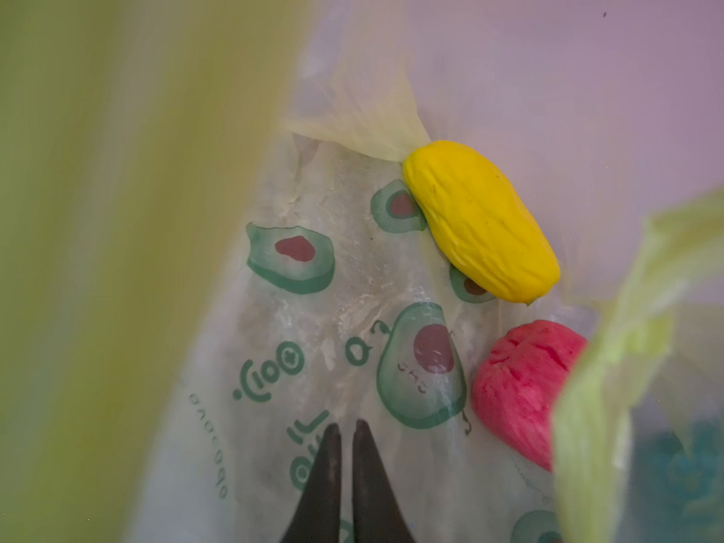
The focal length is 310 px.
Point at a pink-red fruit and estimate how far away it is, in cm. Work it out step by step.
Pixel: (520, 390)
Endpoints: (507, 444), (541, 320)
Size in the image = √((541 - 507)² + (444 - 320)²) = 129 px
True size ≈ 6.3 cm
Depth = focal length × true size / size in the image = 310 × 6.3 / 129 = 15.1 cm
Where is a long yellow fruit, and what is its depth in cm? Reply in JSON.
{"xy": [480, 221], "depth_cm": 19.0}
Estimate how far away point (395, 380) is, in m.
0.17
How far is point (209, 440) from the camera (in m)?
0.13
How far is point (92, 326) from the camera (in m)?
0.13
